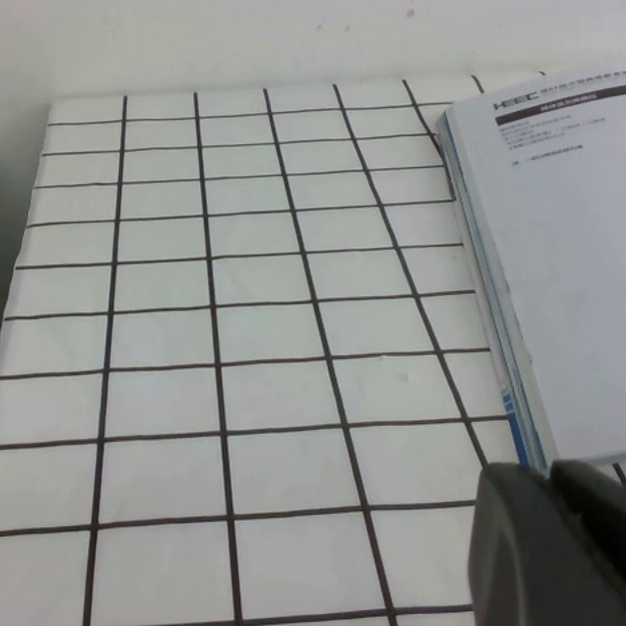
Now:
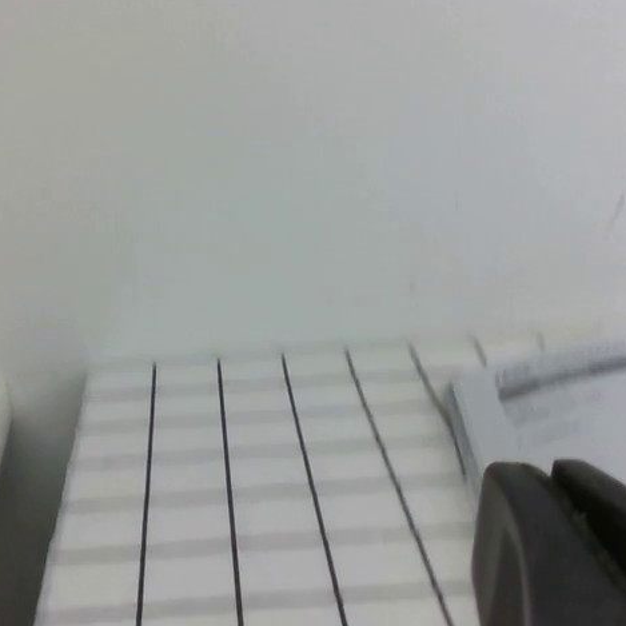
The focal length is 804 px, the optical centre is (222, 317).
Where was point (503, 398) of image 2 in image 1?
[501, 122]
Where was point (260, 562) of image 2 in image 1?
[238, 287]
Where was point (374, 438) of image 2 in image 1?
[361, 168]
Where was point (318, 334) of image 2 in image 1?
[304, 62]
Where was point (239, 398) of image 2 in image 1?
[217, 130]
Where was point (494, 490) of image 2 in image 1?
on the gripper
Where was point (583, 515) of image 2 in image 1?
on the gripper
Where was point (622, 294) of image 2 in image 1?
out of view
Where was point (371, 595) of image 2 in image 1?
[352, 315]
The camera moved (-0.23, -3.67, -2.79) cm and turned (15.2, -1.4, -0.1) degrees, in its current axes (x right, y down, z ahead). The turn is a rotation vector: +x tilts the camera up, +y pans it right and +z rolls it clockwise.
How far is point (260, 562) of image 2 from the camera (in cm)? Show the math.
Match in image 1: (238, 287)
Lens distortion: small
Corrected for the turn = (238, 287) rotated by (-15.2, 1.4, 0.1) degrees = (258, 504)
Disparity in y = 504 − 562 = -58 px
Pixels from centre = 504 − 317 = 187 px
Depth = (focal length × move down − pixels from centre × move ahead) ÷ disparity = (804 × (-3.67) − 187 × (-2.79)) ÷ (-58) = (-2950.68 − (-521.73)) ÷ (-58) = -2428.95 ÷ (-58) = 41.9 cm
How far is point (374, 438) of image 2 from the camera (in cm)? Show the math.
Match in image 1: (361, 168)
Lens distortion: small
Corrected for the turn = (361, 168) rotated by (-15.2, 1.4, 0.1) degrees = (379, 383)
Disparity in y = 383 − 438 = -55 px
Pixels from centre = 383 − 317 = 66 px
Depth = (focal length × move down − pixels from centre × move ahead) ÷ disparity = (804 × (-3.67) − 66 × (-2.79)) ÷ (-55) = (-2950.68 − (-184.14)) ÷ (-55) = -2766.54 ÷ (-55) = 50.3 cm
